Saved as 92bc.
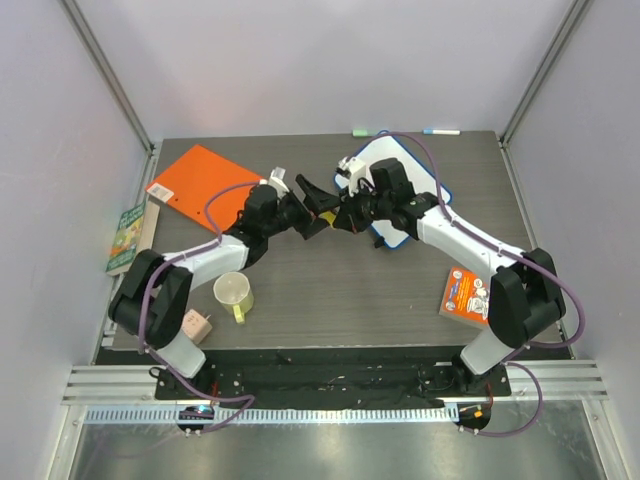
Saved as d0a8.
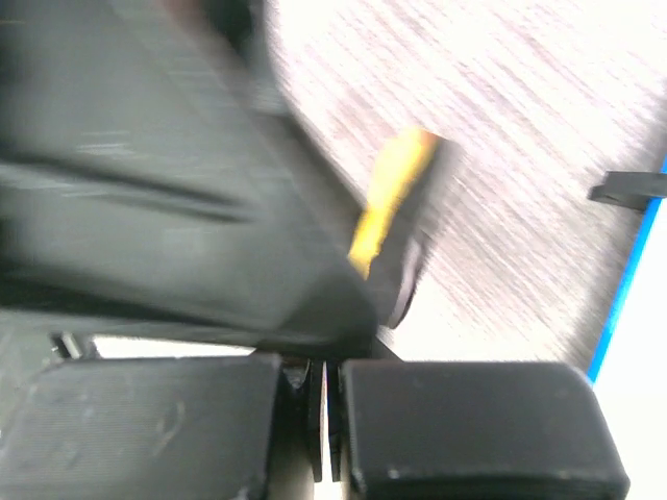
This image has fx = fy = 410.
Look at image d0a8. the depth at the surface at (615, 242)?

25.5 cm

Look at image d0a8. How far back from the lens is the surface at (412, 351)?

28.8 cm

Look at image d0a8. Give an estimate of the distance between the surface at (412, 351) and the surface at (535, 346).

8.0 cm

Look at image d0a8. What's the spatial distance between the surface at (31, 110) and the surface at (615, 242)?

29.6 cm

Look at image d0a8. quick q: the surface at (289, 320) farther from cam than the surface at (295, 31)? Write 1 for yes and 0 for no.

0

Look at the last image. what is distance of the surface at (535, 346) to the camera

26.5 cm

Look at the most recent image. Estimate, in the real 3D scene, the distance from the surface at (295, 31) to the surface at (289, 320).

31.9 cm

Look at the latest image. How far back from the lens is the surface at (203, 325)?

7.3 cm

